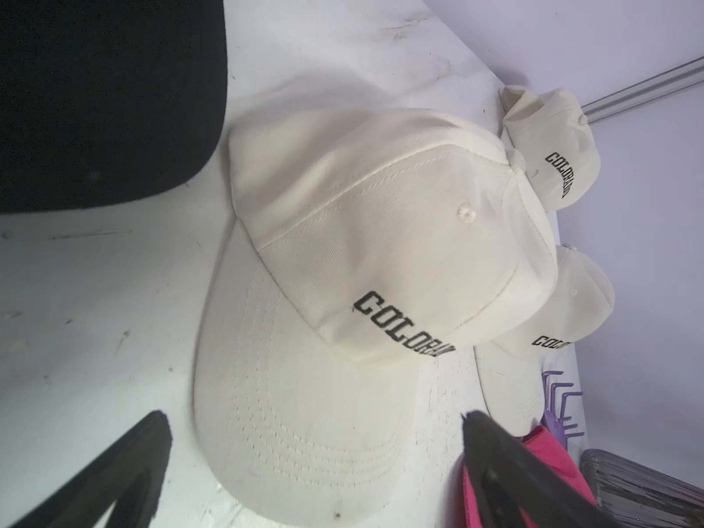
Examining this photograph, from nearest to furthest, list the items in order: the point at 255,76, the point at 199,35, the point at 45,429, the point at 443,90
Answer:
the point at 45,429 → the point at 199,35 → the point at 255,76 → the point at 443,90

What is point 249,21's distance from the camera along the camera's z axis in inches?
6.91

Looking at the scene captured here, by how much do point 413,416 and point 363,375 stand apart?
0.222 ft

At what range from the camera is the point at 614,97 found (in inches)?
24.07

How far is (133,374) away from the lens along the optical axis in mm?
117

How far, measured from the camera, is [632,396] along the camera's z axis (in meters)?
0.60

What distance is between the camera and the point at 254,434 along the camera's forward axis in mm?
151

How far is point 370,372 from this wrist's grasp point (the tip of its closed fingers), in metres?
0.12

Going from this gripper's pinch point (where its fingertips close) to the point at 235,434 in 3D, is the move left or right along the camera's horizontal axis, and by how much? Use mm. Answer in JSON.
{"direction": "left", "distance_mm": 48}

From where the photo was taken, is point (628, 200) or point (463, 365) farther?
point (628, 200)

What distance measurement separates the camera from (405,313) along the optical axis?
15.1cm

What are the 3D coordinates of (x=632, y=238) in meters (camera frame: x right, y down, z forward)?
(0.514, -0.044, 0.610)

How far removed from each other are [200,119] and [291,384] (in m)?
0.14

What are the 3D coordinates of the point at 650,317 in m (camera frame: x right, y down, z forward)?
(0.523, 0.088, 0.586)

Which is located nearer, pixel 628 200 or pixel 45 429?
pixel 45 429

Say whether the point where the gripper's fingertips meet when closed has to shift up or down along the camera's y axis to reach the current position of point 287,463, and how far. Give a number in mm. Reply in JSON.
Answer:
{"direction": "down", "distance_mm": 55}

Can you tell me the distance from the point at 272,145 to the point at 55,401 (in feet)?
0.46

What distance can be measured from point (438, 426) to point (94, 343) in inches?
10.24

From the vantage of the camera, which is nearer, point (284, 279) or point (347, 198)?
point (347, 198)

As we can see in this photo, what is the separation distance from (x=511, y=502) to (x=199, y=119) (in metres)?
0.17

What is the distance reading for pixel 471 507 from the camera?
10.20 inches

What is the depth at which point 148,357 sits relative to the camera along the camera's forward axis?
0.398 feet

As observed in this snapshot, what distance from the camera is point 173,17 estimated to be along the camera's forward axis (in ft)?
0.38

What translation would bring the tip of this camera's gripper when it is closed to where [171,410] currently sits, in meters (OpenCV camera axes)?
(-0.071, 0.012, 0.030)

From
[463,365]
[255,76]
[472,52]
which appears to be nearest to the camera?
[255,76]

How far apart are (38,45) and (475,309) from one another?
0.623 feet

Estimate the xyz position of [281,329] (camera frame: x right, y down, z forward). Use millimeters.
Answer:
(-42, 36, 169)
